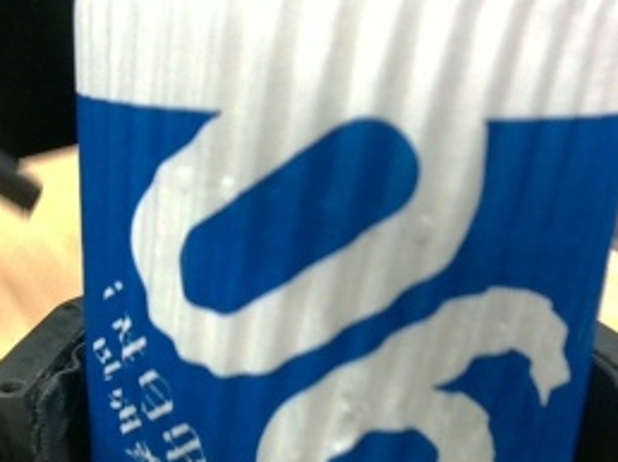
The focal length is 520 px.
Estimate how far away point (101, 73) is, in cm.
5.2
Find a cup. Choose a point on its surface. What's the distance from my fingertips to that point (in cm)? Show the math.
Where the fingertips would meet: pixel (305, 326), depth ≈ 11.2 cm
Cup: pixel (358, 288), depth ≈ 4.8 cm
Ahead = object depth − fingertip depth = 4.8 − 11.2 = -6.4 cm
Right of the fingertips ≈ 0.0 cm
Down from the fingertips ≈ -0.8 cm
Distance = √(ahead² + right² + down²) = √((-6.4)² + 0.0² + (-0.8)²) = 6.4 cm
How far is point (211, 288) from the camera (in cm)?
5.1
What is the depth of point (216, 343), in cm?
5.2
